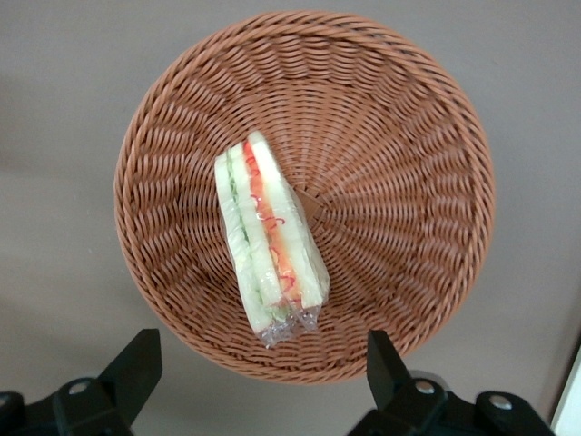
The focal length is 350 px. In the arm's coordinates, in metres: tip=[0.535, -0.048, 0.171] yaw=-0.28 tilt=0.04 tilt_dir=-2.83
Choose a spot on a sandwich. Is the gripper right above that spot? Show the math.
Sandwich: pixel (268, 245)
Spot straight below the gripper: (274, 296)
Offset right in the picture: about -0.005 m
Offset up in the picture: about 0.026 m
Picture right, in the arm's axes = (cos(yaw), sin(yaw)) = (cos(-0.28), sin(-0.28)) = (0.961, -0.276)
Picture up, in the arm's axes = (-sin(yaw), cos(yaw)) = (0.276, 0.961)
Move = offset right * picture right + offset up * picture up = -0.005 * (0.961, -0.276) + 0.026 * (0.276, 0.961) = (0.002, 0.026) m
Target = tip + move = (0.535, -0.048) + (0.002, 0.026) = (0.537, -0.022) m
Distance to move = sqrt(0.002^2 + 0.026^2) = 0.026 m
Lined up (within 0.02 m)? 0.026 >= 0.02, so no
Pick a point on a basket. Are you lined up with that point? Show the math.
Basket: pixel (408, 182)
Spot straight below the gripper: (274, 296)
Offset right in the picture: about 0.108 m
Offset up in the picture: about 0.058 m
Picture right, in the arm's axes = (cos(yaw), sin(yaw)) = (cos(-0.28), sin(-0.28)) = (0.961, -0.276)
Picture up, in the arm's axes = (-sin(yaw), cos(yaw)) = (0.276, 0.961)
Move = offset right * picture right + offset up * picture up = 0.108 * (0.961, -0.276) + 0.058 * (0.276, 0.961) = (0.120, 0.026) m
Target = tip + move = (0.535, -0.048) + (0.120, 0.026) = (0.655, -0.022) m
Distance to move = sqrt(0.120^2 + 0.026^2) = 0.123 m
Lined up (within 0.02 m)? 0.123 >= 0.02, so no
